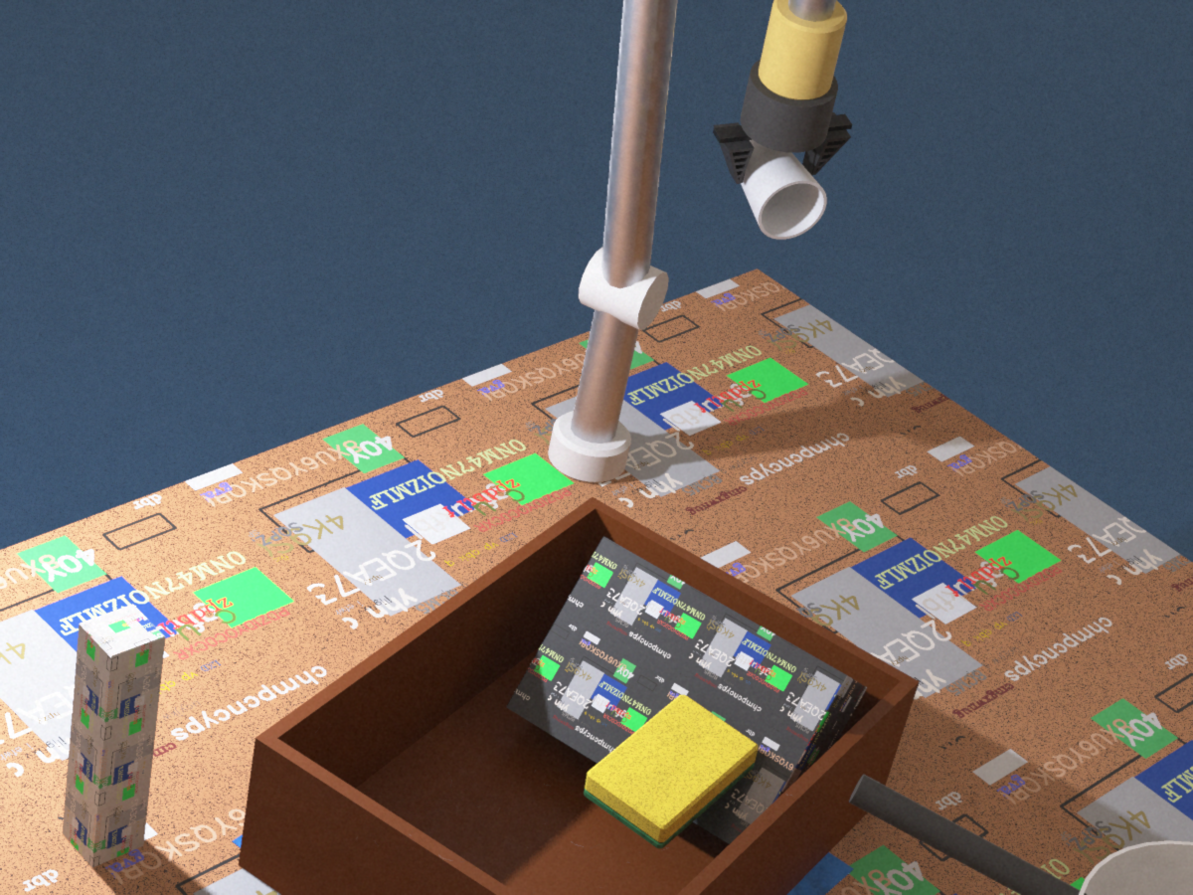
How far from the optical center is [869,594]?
2182mm

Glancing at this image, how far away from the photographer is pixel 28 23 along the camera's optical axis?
430.3cm

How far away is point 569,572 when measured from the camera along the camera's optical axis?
2.022 meters

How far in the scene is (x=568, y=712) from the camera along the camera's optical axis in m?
1.898

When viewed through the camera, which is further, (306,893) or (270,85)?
(270,85)

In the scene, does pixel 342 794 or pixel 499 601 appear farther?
pixel 499 601

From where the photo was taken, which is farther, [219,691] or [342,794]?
[219,691]

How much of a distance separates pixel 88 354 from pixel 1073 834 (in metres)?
1.954

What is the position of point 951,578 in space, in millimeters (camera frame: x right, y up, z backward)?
(307, -113, -2221)

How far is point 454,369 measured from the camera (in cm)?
368.8

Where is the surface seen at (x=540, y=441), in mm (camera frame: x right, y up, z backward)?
(-50, 6, -2279)

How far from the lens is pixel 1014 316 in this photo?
4092mm

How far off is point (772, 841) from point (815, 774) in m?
0.060

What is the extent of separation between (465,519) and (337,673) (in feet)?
0.777

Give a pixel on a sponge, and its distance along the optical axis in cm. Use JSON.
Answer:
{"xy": [670, 771], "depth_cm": 179.7}

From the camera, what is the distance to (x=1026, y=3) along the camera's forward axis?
16.740ft

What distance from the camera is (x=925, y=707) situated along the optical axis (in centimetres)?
207.2

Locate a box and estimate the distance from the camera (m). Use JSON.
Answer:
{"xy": [669, 652], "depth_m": 1.883}

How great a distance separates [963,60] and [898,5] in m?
0.224
